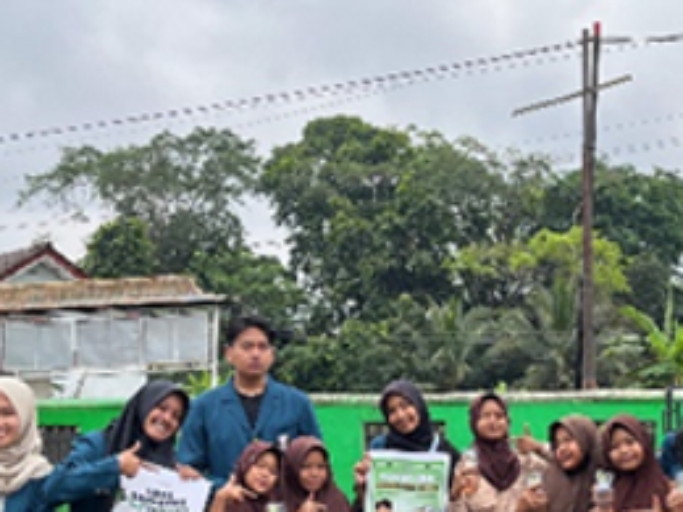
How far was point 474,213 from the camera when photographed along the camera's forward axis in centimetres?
3862

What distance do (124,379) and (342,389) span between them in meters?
7.66

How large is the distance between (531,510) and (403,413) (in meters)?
0.75

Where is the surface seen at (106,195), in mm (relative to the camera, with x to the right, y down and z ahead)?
(-7894, -1997, 44777)

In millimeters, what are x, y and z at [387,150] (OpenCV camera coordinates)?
(1540, -3410, 41685)

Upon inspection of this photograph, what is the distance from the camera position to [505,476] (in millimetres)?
5527

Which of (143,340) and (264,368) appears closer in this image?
(264,368)

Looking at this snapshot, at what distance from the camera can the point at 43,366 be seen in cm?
2497

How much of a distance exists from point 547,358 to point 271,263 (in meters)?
12.6

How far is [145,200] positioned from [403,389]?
39672 mm

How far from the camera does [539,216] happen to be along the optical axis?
127ft

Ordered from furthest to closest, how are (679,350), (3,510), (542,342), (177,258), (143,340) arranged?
1. (177,258)
2. (542,342)
3. (143,340)
4. (679,350)
5. (3,510)

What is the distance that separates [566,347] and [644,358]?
2169 mm

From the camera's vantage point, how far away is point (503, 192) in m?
38.9

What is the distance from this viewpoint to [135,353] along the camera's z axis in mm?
24707

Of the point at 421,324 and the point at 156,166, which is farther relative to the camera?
the point at 156,166

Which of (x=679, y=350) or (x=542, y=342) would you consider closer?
(x=679, y=350)

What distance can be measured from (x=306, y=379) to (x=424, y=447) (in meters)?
26.5

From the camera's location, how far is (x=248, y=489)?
15.5 ft

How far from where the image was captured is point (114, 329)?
2476 cm

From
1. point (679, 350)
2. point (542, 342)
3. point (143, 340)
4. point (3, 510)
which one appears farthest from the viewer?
point (542, 342)

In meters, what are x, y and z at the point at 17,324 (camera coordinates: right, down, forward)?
(-6.13, 1.34, 25.17)

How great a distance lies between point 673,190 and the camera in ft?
140
